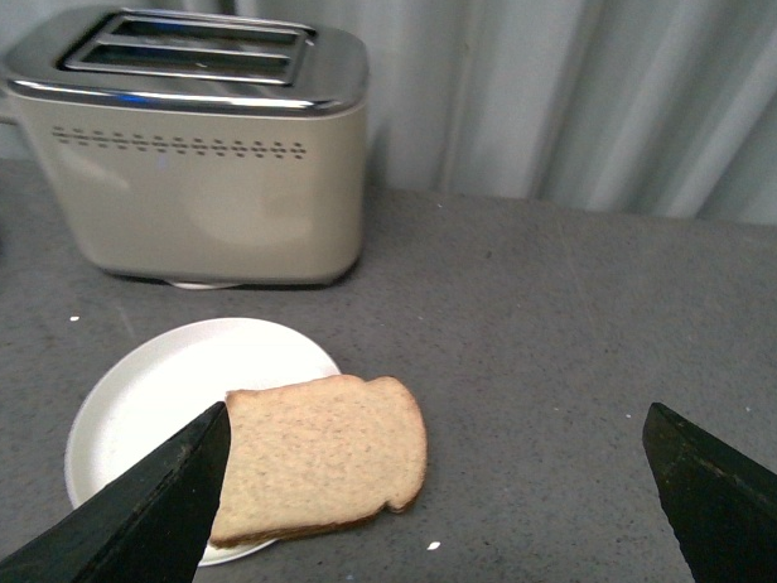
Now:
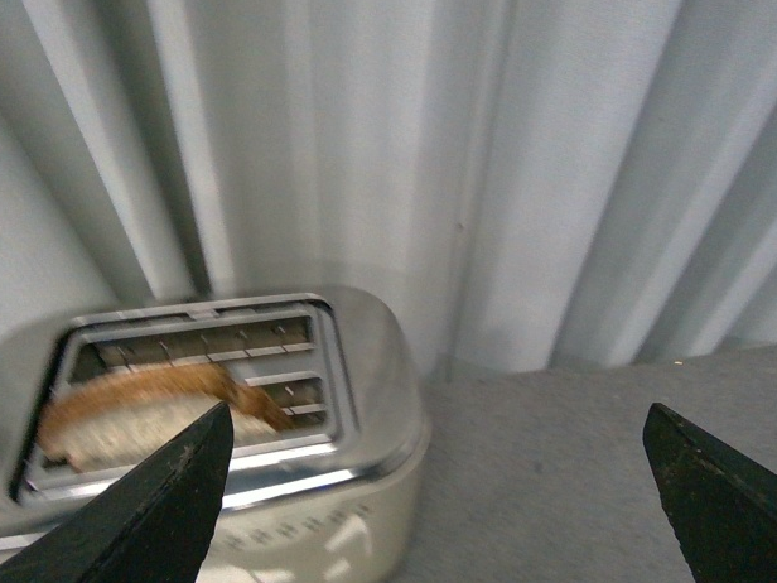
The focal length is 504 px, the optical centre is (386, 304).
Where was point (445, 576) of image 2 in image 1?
[383, 296]
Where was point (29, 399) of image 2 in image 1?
[77, 33]
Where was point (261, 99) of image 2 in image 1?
out of view
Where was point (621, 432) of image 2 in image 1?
[576, 250]
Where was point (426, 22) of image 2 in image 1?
out of view
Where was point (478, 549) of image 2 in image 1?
[416, 288]
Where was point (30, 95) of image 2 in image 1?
out of view
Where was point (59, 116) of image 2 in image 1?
out of view
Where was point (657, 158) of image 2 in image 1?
out of view
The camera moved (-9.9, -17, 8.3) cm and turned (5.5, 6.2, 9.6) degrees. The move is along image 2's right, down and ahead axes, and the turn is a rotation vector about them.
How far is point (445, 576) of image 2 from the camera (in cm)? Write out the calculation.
In image 1: (383, 296)
Lens distortion: small
With the camera's turn undone = (383, 296) rotated by (-5.5, -6.2, -9.6) degrees = (331, 350)
Parallax in y = 350 - 576 = -226 px
Pixels from centre = 350 - 304 = 46 px
Depth = (focal length * move down - pixels from centre * move ahead) / parallax = (504 * (-17) - 46 * 8.3) / (-226) = (-8568 - 381.8) / (-226) = -8949.8 / (-226) = 39.6 cm
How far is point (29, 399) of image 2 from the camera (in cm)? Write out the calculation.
In image 1: (77, 33)
Lens distortion: small
With the camera's turn undone = (77, 33) rotated by (-5.5, -6.2, -9.6) degrees = (-28, 134)
Parallax in y = 134 - 399 = -265 px
Pixels from centre = 134 - 304 = -170 px
Depth = (focal length * move down - pixels from centre * move ahead) / parallax = (504 * (-17) - (-170) * 8.3) / (-265) = (-8568 - (-1411)) / (-265) = -7157 / (-265) = 27.0 cm
